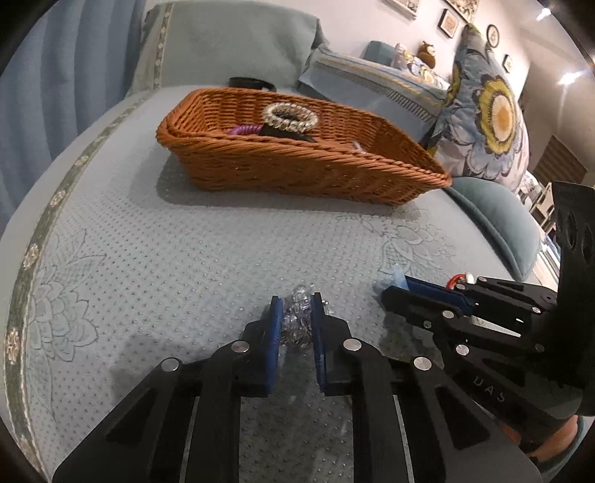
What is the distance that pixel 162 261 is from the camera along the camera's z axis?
0.130 m

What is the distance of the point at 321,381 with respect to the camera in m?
0.067

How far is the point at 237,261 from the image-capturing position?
0.473 feet

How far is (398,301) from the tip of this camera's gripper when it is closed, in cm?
6.4

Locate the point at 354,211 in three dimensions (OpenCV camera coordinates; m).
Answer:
(0.055, -0.033, 0.214)

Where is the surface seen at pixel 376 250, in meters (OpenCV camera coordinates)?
(0.065, 0.004, 0.182)

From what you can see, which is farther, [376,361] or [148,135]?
[148,135]

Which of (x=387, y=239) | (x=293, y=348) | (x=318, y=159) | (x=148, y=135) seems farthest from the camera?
(x=148, y=135)

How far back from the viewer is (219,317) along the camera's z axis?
11.7 cm

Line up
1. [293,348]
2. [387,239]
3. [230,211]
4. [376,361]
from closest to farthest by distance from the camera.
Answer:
[376,361] → [293,348] → [230,211] → [387,239]

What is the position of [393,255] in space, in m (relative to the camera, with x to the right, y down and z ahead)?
(0.082, 0.009, 0.184)

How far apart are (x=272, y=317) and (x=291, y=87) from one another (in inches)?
41.14

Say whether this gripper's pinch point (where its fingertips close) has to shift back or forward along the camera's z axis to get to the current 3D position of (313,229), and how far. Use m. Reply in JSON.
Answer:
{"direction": "forward", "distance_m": 0.051}

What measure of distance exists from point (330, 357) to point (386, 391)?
0.026 metres

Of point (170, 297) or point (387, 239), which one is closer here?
point (170, 297)

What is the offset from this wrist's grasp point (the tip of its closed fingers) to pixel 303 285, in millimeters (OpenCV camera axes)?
(4, -10, 12)

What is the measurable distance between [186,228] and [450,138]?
463 mm

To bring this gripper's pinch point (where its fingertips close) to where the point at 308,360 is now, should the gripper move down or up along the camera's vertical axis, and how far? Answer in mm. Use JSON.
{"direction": "down", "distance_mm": 27}

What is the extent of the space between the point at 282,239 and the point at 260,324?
83mm

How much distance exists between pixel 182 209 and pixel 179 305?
8.4cm

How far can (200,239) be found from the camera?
15.0 cm

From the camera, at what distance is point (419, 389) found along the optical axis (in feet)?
0.175

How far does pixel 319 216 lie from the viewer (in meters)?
0.194

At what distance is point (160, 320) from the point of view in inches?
4.15

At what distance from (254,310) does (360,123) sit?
313 mm

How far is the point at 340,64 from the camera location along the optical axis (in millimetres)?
651
